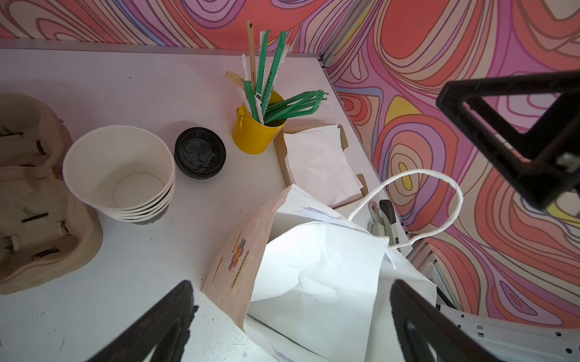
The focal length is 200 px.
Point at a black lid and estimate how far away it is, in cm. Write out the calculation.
Pixel: (200, 148)
Endpoints: (196, 178), (203, 128)
Span in pixels = √((203 - 196)² + (178 - 128)²) = 50 px
Real span ≈ 9.5 cm
Depth = focal length × real span / span in pixels = 200 × 9.5 / 50 = 38.0 cm
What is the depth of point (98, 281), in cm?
29.6
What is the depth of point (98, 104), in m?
0.37
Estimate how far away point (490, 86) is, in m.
0.12
